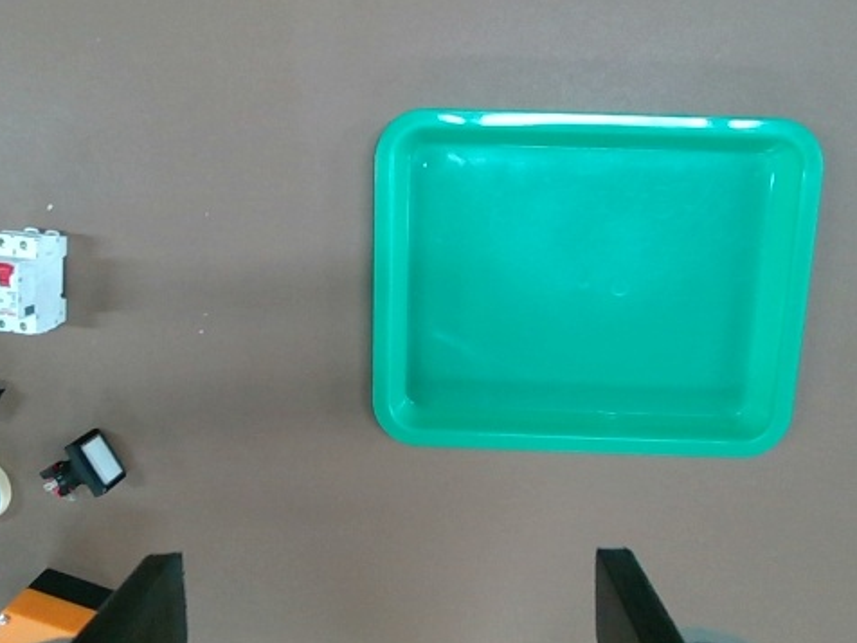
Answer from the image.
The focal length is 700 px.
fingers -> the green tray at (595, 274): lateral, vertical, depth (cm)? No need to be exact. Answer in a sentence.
The fingertips will meet the green tray after a gripper-frame move of 14 cm right, 4 cm up and 40 cm forward.
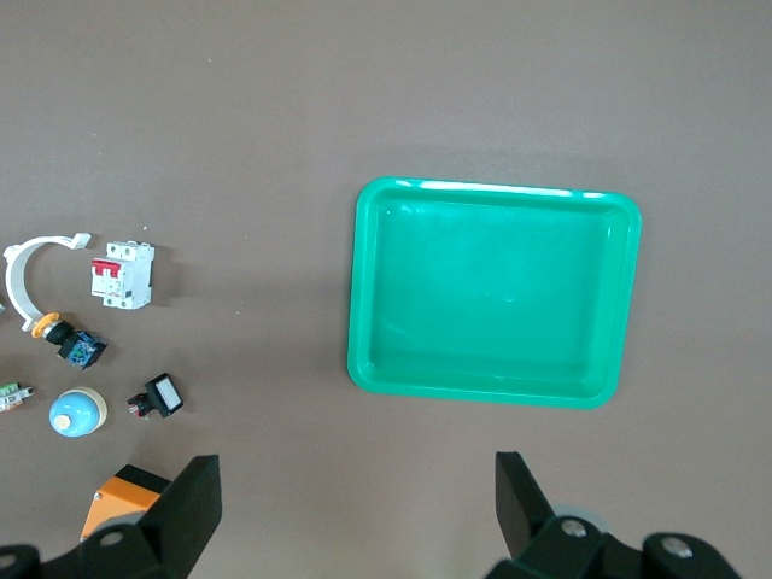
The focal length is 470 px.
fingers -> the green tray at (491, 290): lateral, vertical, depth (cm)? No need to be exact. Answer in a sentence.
The fingertips will meet the green tray after a gripper-frame move of 14 cm right, 1 cm up and 42 cm forward.
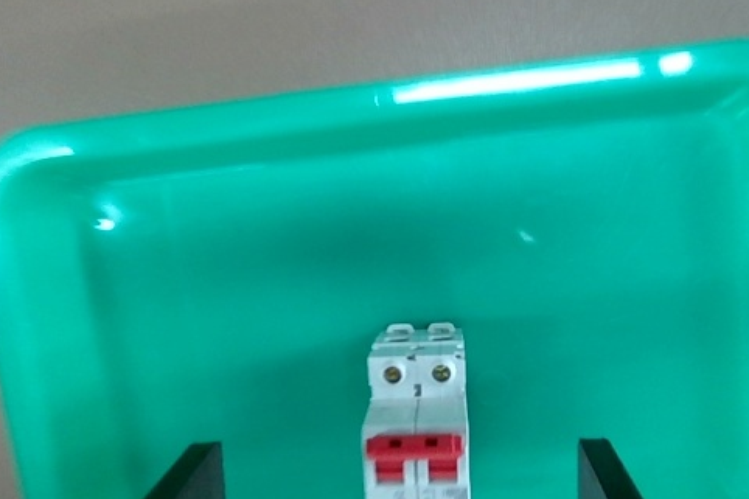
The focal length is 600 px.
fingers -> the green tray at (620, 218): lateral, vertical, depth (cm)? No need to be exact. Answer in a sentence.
The fingertips will meet the green tray after a gripper-frame move of 9 cm right, 6 cm up and 9 cm forward.
